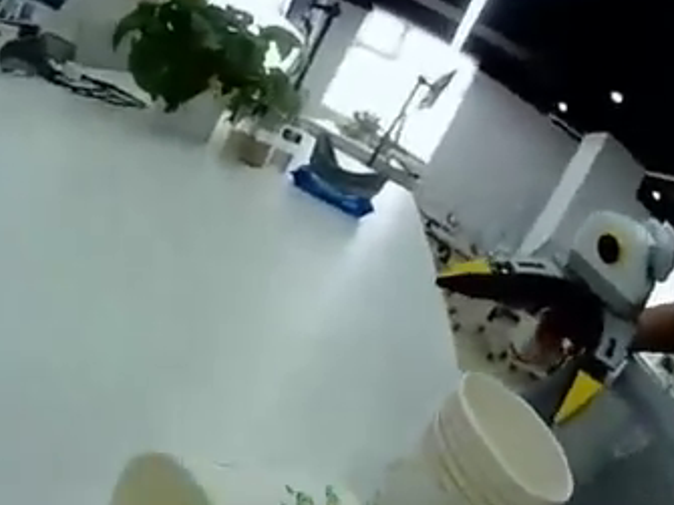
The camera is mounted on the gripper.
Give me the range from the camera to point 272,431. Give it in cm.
23.9 cm
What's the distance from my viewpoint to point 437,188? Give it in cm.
543.9 cm
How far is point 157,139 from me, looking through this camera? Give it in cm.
69.2 cm
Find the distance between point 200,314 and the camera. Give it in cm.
30.5 cm
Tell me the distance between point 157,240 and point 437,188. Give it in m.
5.350 m
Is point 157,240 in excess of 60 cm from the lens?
No
